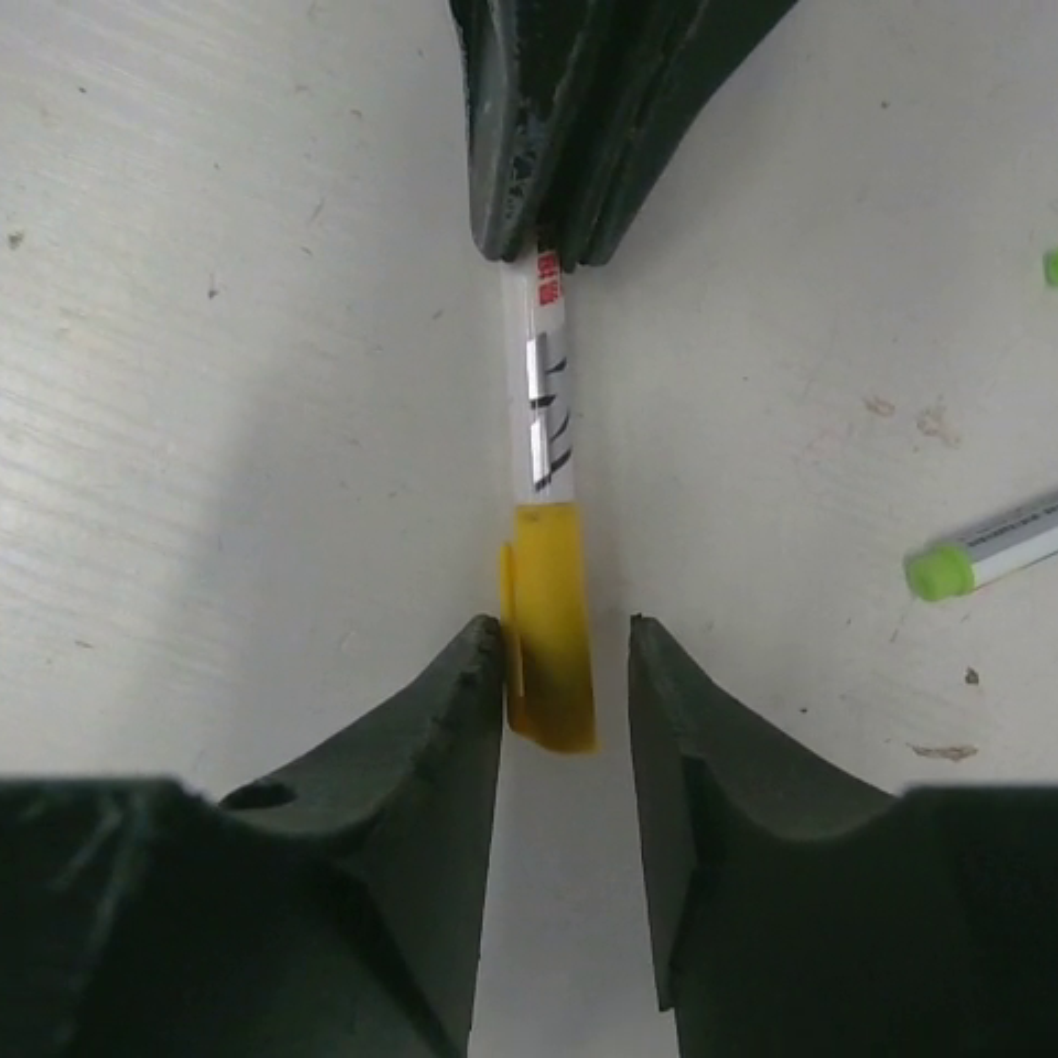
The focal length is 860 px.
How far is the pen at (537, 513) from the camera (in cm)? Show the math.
Actual span ≈ 8.0 cm
Edges: (521, 257), (553, 750)
Span in the image = √((553 - 521)² + (750 - 257)²) = 494 px
Distance = focal length · actual span / span in the image = 860 · 8.0 / 494 = 13.9 cm
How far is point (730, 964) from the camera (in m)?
0.06
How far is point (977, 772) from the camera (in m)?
0.18
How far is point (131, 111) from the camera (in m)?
0.13
